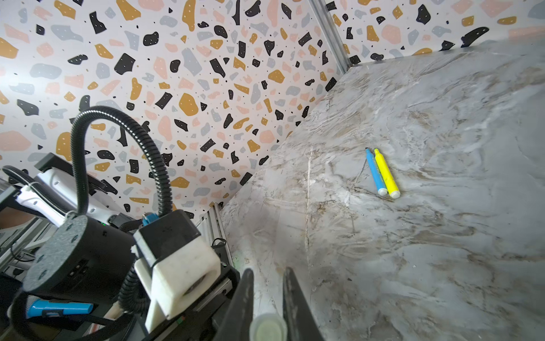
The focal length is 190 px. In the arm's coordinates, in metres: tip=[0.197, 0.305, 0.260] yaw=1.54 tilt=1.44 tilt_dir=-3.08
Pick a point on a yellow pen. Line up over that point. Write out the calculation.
Yellow pen: at (392, 188)
Where the gripper would land: (266, 277)
Offset right in the picture ~ 0.102 m
Offset up in the picture ~ 0.197 m
Picture right, in the arm's axes = (cos(yaw), sin(yaw)) = (cos(1.54), sin(1.54)) = (0.031, 1.000)
Picture up, in the arm's axes = (-sin(yaw), cos(yaw)) = (-1.000, 0.031)
Move = offset right * picture right + offset up * picture up = 0.102 * (0.031, 1.000) + 0.197 * (-1.000, 0.031) = (-0.194, 0.108) m
New position = tip + move = (0.197, 0.305) + (-0.194, 0.108) = (0.003, 0.413) m
Length of the move = sqrt((-0.194)**2 + 0.108**2) = 0.222 m
Lined up to begin with (within 0.02 m)? 0.222 >= 0.02, so no
